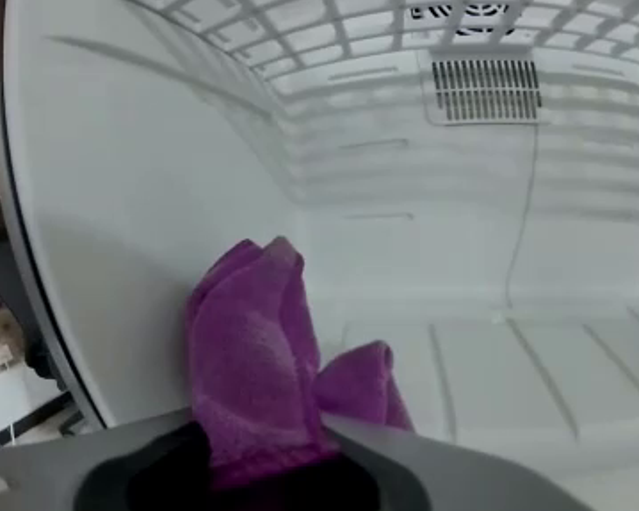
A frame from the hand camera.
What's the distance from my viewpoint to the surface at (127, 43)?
7.1 centimeters
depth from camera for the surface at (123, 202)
7.5 centimeters
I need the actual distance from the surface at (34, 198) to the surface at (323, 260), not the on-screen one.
21.6 centimeters
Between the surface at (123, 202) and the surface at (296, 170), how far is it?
17.2 centimeters
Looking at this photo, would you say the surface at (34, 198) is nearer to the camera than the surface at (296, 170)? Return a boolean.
true
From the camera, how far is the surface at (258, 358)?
8.4 centimeters
